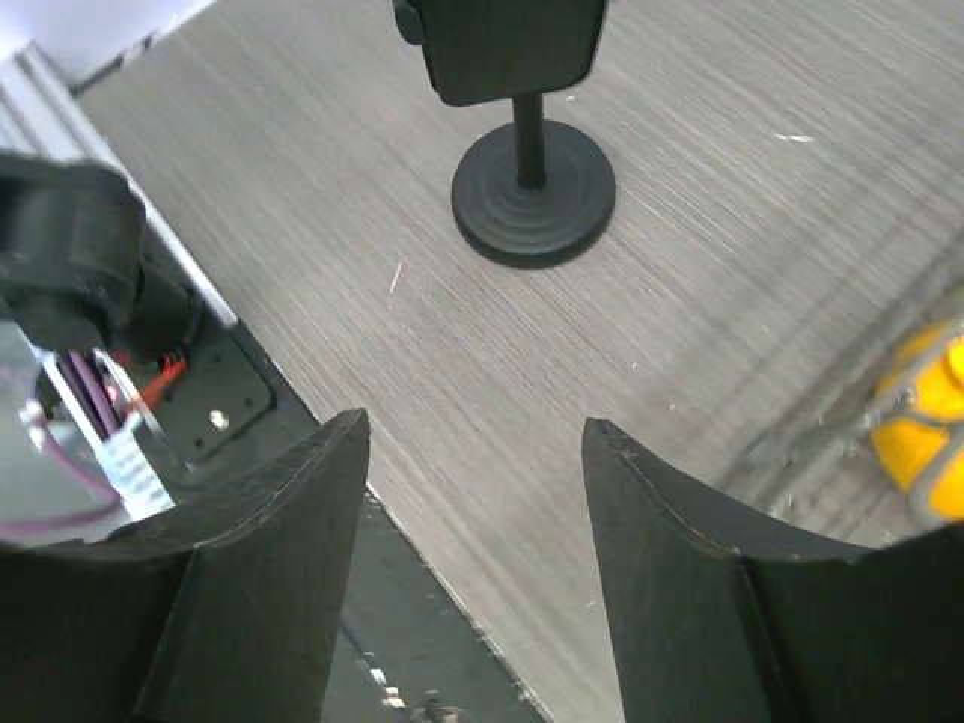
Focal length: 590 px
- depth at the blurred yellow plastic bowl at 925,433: 25.2 cm
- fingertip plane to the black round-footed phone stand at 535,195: 25.4 cm
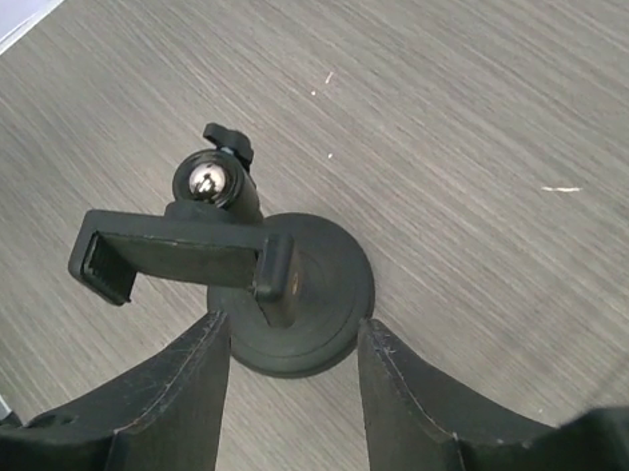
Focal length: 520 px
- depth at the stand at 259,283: 15.8 cm
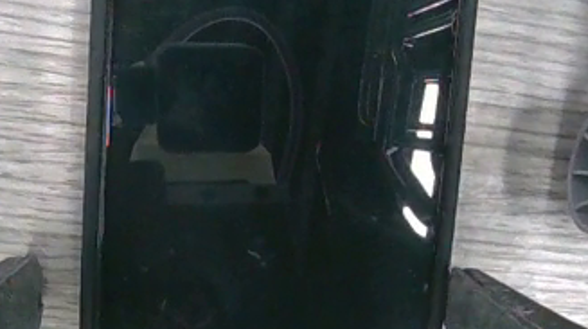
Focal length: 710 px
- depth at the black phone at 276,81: 14.5 cm
